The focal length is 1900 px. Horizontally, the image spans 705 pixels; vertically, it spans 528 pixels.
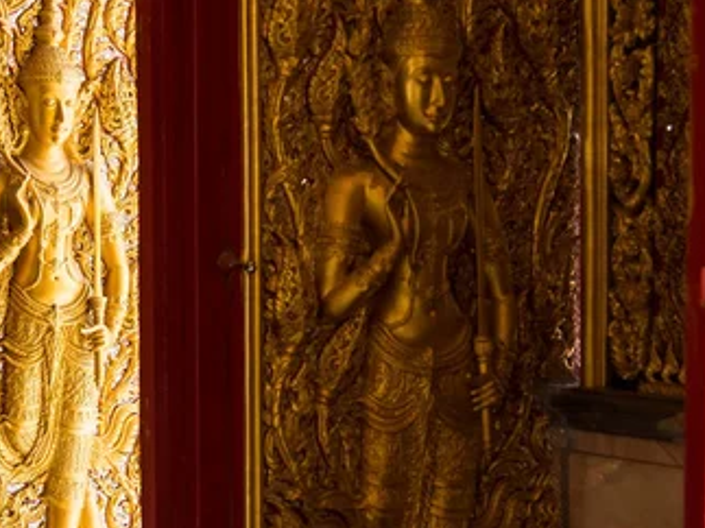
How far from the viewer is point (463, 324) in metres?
3.47

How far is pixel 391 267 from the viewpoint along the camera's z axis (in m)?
3.49

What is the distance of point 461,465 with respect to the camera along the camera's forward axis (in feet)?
11.4

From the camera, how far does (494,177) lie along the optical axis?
3407mm

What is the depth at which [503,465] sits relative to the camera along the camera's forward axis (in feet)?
11.3

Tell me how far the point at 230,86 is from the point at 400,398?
0.75 meters

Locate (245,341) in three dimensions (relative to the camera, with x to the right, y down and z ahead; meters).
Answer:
(-0.21, 0.15, 3.77)

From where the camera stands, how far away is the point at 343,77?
358cm

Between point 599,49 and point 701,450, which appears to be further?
point 599,49

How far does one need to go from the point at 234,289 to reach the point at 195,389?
234 mm

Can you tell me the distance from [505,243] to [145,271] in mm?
928

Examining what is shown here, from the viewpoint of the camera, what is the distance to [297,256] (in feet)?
12.1

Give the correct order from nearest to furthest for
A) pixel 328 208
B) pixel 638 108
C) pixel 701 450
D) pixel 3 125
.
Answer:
pixel 701 450 → pixel 638 108 → pixel 328 208 → pixel 3 125

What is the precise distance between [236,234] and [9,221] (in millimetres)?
1374

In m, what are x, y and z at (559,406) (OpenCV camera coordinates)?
(0.33, 0.23, 3.07)

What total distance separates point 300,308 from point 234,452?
1.18 ft

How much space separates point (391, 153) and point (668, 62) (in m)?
0.75

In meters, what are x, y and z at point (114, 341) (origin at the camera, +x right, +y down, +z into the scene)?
(-0.65, 0.21, 5.22)

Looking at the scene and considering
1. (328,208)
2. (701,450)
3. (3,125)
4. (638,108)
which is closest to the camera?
(701,450)

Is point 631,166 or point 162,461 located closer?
point 631,166

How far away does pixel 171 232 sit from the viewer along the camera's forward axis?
12.8ft

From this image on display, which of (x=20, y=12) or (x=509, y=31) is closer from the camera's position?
(x=509, y=31)

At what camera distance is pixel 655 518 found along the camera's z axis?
2.88m
